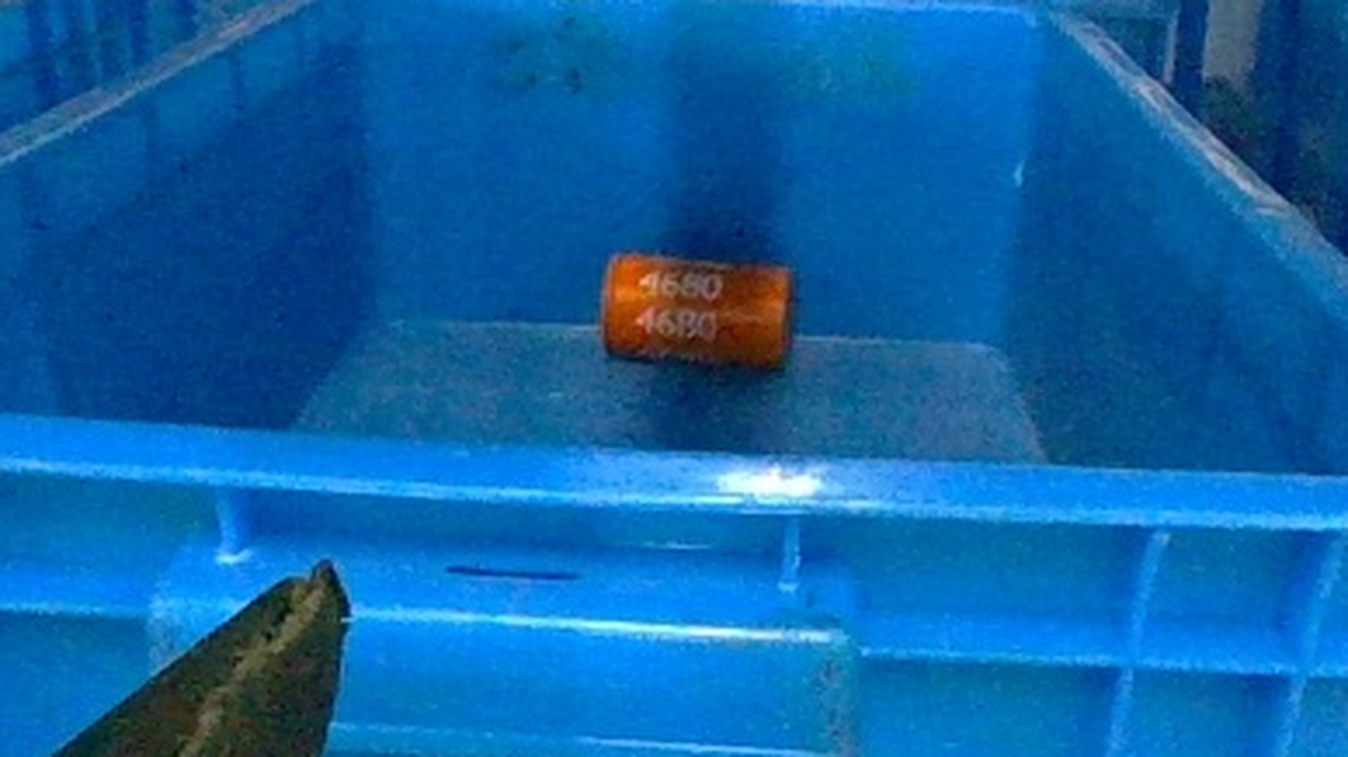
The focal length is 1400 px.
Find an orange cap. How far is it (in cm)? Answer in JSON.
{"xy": [665, 307], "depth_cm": 59.3}
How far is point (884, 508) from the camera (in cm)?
19.5
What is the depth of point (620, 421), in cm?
57.4
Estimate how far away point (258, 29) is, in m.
0.499
